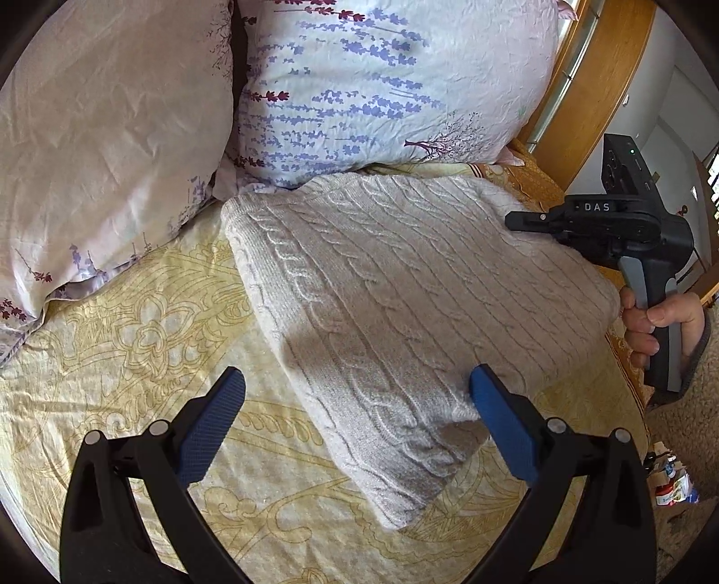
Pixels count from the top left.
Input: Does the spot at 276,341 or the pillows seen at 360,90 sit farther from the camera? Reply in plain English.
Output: Looking at the spot at 276,341 and the pillows seen at 360,90, the one further back is the pillows seen at 360,90.
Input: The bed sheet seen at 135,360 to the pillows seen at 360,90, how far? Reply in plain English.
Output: The vector from the bed sheet seen at 135,360 to the pillows seen at 360,90 has a length of 27.6 centimeters.
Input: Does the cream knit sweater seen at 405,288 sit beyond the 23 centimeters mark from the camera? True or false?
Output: false
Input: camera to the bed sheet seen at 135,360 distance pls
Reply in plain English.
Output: In this image, the depth of the bed sheet seen at 135,360 is roughly 14.3 centimeters.
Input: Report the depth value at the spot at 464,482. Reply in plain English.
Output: Measured from the camera, the spot at 464,482 is 14.1 centimeters away.
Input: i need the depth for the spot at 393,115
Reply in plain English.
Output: The distance between the lens and the spot at 393,115 is 21.5 centimeters.
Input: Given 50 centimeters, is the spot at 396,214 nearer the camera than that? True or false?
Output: true
